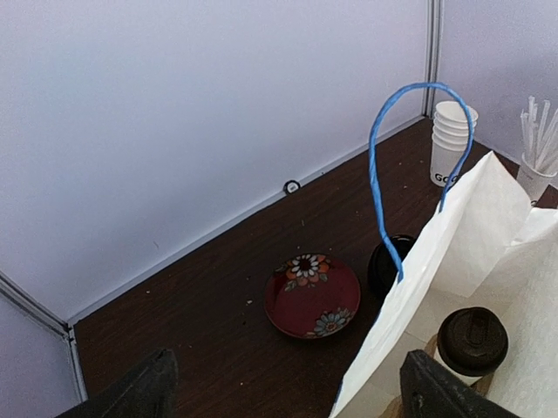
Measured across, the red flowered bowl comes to 152 mm.
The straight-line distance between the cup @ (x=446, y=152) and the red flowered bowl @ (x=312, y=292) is 386 mm.
